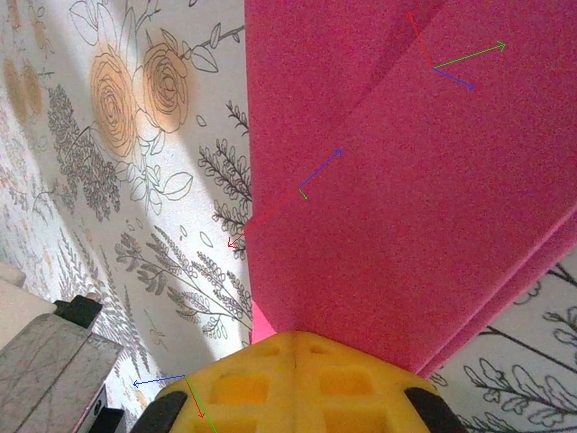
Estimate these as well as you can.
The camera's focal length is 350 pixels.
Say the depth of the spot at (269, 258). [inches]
3.6
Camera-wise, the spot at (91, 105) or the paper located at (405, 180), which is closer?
paper located at (405, 180)
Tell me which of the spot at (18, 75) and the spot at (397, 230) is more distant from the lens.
spot at (18, 75)
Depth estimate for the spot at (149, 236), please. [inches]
5.6
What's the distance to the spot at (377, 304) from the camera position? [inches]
2.8
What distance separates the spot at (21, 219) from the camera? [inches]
12.6
